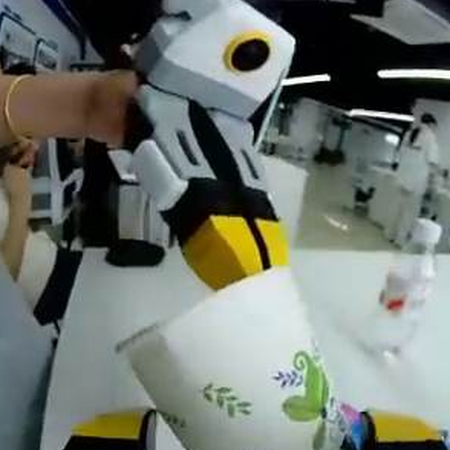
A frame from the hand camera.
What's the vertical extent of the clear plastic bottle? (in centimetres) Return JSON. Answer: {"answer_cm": 16.5}
